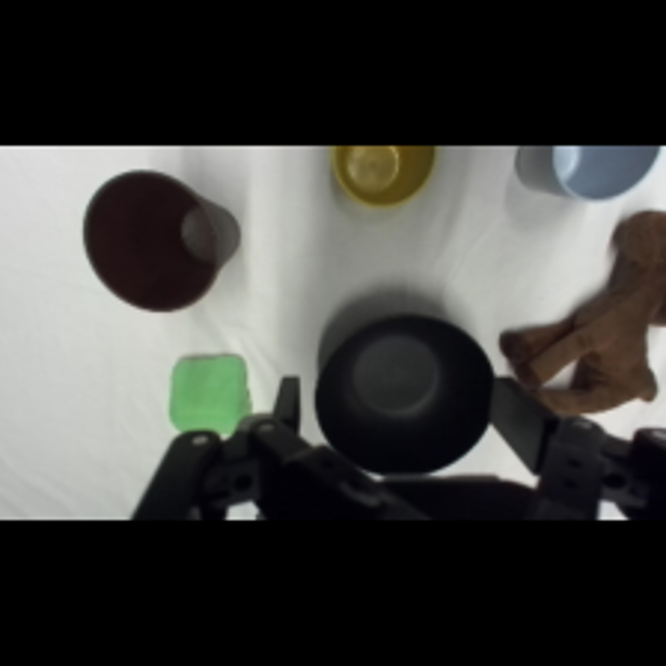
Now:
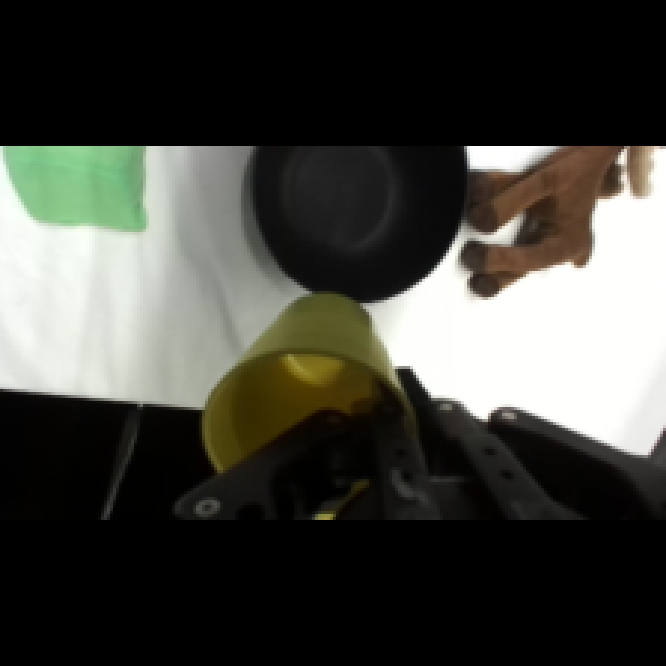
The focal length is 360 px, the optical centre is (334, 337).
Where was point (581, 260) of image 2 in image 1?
[648, 397]
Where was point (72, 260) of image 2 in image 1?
hidden
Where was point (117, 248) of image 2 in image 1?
hidden
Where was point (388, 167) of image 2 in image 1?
[428, 349]
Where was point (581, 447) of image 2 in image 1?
on the gripper
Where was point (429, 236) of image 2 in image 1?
[472, 408]
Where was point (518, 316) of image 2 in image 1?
hidden
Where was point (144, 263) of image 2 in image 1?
hidden
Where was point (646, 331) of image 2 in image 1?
out of view
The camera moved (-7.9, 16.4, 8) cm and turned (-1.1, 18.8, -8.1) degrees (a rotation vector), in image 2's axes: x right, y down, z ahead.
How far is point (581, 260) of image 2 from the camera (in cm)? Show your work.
Same point in image 1: (648, 397)
Lens distortion: small
Corrected for the turn = (648, 397) rotated by (1.1, -18.8, 8.1) degrees = (473, 408)
Disparity in y = 408 - 260 = 148 px
Pixels from centre = 408 - 337 = 71 px
Depth = (focal length · move down - pixels from centre · move ahead) / disparity = (360 · 16.4 - 71 · 8) / 148 = (5904 - 568) / 148 = 5336 / 148 = 36.1 cm
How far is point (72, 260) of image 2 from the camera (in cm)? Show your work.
Same point in image 1: hidden, so can't triangulate
Estimated depth ≈ 29.4 cm
